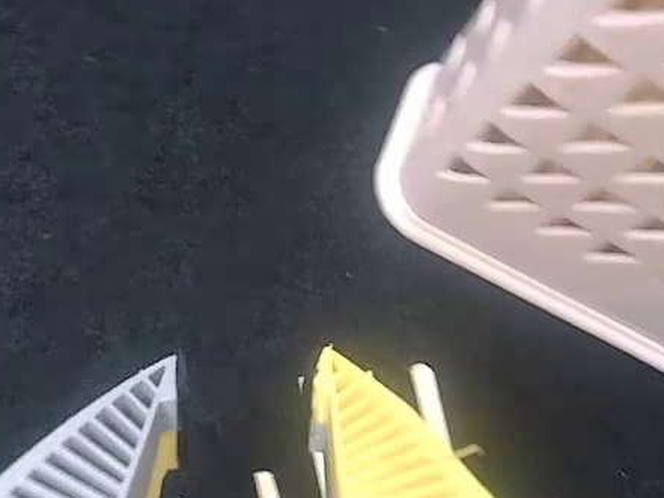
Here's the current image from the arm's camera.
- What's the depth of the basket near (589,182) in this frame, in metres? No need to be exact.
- Depth: 0.18 metres.
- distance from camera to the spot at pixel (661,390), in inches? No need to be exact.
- Looks like 9 inches.
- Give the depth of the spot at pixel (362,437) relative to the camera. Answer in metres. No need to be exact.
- Roughly 0.11 metres from the viewpoint.
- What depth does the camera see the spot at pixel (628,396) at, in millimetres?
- It's about 224 millimetres away.
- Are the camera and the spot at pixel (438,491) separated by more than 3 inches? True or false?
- True.
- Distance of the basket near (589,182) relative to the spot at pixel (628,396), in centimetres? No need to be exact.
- Around 8 centimetres.
